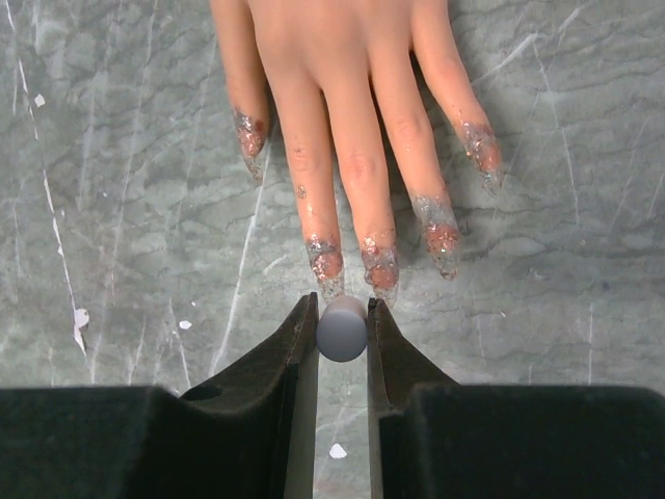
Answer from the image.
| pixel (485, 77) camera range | 16.1 centimeters |
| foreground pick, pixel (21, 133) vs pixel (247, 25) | Pixel (247, 25) |
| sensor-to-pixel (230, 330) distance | 24.2 centimeters |
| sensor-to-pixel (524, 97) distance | 15.7 centimeters |
